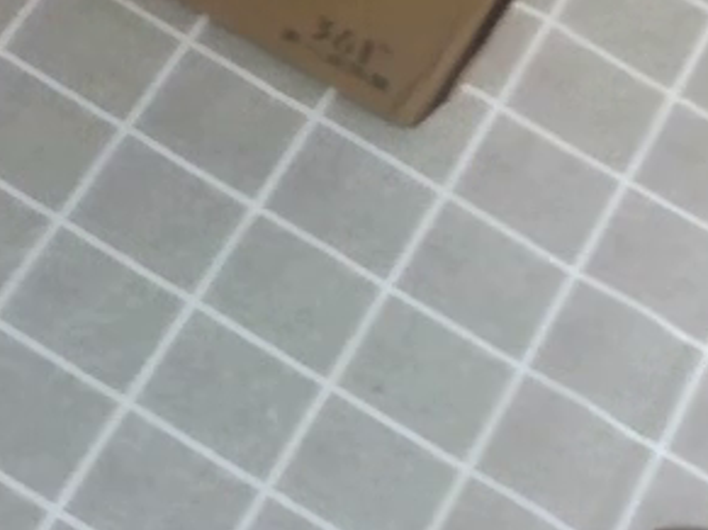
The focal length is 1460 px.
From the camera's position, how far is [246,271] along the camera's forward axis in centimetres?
45.1

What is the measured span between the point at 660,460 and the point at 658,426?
0.036 ft

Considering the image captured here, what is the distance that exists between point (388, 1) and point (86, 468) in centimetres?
16.1

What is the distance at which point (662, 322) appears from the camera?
479 millimetres

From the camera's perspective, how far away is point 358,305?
0.46 meters

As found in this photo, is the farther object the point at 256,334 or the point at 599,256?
the point at 599,256

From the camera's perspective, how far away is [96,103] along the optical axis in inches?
18.17

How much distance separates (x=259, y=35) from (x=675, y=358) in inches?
6.56

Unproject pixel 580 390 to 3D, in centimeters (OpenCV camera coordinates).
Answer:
(6.9, 3.9, 46.2)

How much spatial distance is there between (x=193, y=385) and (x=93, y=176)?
0.244ft

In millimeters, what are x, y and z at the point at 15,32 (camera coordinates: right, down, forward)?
(-108, -74, 464)

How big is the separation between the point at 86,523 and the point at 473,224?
0.16 metres

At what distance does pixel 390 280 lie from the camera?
46.1 cm

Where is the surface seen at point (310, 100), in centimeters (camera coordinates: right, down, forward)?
(-1.4, -5.3, 48.0)

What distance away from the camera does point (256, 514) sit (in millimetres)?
420

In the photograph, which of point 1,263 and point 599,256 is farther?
point 599,256

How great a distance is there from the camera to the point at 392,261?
0.47 meters

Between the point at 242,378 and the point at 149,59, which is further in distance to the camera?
the point at 149,59

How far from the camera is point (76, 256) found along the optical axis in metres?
0.44

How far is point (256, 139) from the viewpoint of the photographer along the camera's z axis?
0.47 m

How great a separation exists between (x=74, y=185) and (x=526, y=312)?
0.481 ft
